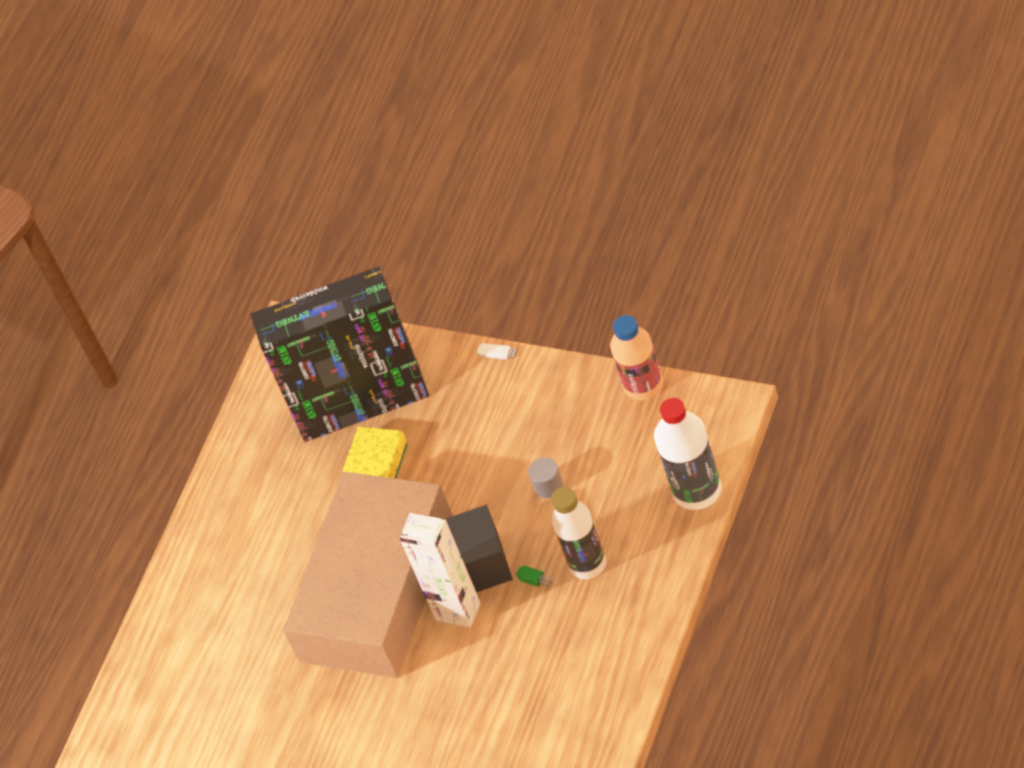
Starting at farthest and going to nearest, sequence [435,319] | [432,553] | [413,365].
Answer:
1. [435,319]
2. [413,365]
3. [432,553]

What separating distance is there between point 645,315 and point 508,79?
0.583 metres

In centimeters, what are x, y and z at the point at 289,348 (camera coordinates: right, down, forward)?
(-27.4, -4.4, 418.8)

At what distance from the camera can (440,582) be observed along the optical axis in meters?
4.049

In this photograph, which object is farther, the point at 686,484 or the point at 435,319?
the point at 435,319

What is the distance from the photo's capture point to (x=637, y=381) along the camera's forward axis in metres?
4.231

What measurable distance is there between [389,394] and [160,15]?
1927mm

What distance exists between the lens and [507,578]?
4.143 m

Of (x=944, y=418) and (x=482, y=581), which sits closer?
(x=482, y=581)

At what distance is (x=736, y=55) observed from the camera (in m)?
5.715

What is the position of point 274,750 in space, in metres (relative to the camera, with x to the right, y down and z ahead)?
(-0.285, 0.439, 4.081)

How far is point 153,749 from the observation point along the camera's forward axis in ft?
13.513

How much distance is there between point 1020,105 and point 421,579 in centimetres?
186.7

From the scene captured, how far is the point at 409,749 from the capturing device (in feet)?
13.261

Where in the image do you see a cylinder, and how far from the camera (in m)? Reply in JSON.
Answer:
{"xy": [545, 476], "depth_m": 4.182}

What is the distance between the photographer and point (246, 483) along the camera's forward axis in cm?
432.0

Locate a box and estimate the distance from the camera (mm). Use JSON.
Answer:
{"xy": [440, 569], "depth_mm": 4021}

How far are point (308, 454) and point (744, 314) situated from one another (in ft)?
4.133

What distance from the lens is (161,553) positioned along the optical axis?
4.285 m
